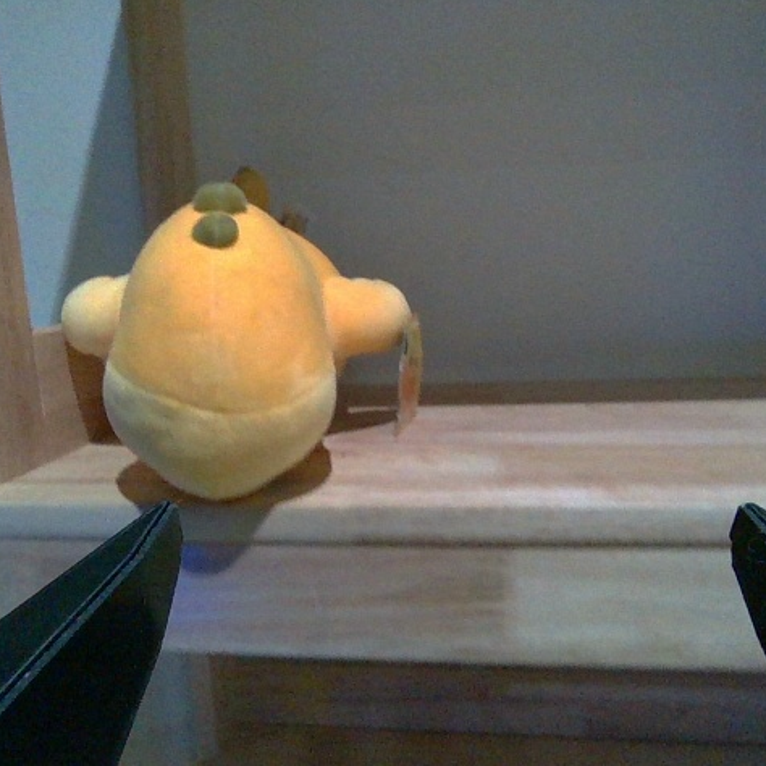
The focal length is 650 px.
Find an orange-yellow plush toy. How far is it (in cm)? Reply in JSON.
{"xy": [225, 351], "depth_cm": 24.1}
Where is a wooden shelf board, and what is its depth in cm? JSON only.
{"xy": [561, 459], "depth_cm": 31.5}
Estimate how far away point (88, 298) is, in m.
0.347
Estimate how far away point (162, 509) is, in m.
0.095
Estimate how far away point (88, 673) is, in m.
0.075
